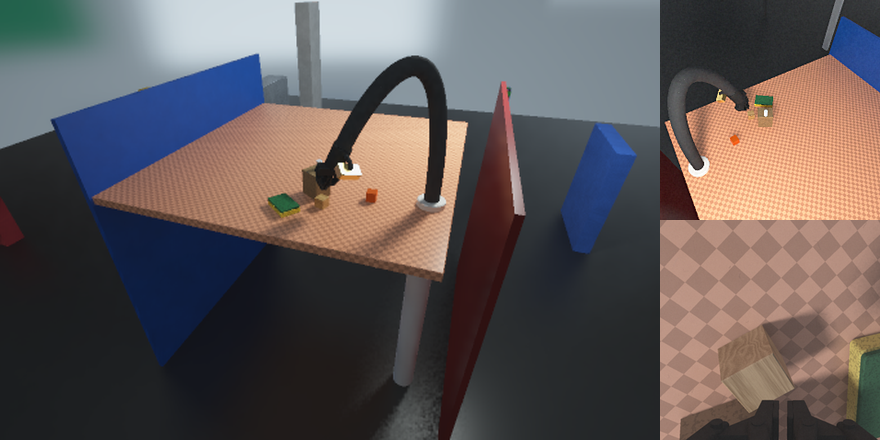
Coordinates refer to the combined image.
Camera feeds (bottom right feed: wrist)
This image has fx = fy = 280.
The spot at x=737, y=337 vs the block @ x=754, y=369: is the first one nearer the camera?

No

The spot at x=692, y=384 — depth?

Approximately 20.0 centimeters.

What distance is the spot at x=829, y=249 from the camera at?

Depth: 16.9 centimeters.

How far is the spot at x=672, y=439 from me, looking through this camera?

Its depth is about 22.4 centimeters.

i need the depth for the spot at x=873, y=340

It's about 20.5 centimeters away.

